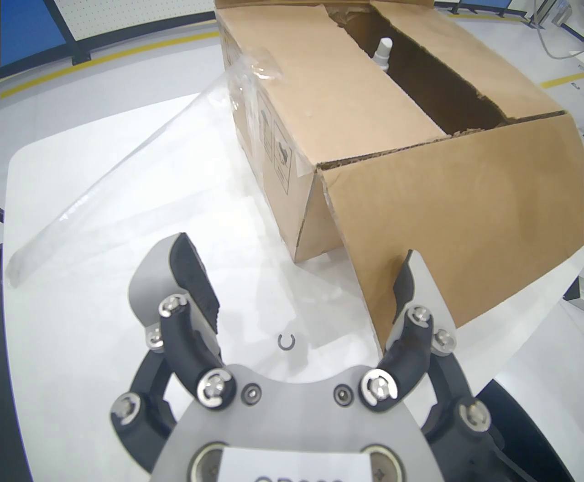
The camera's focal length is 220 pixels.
Prompt: Please report the distance between the lens and the box at [365, 137].
Response: 13.8cm

Prompt: Please report the distance between the lens and point [89, 69].
Response: 137.9cm

Prompt: Please report the distance between the lens and point [293, 9].
Response: 20.8cm

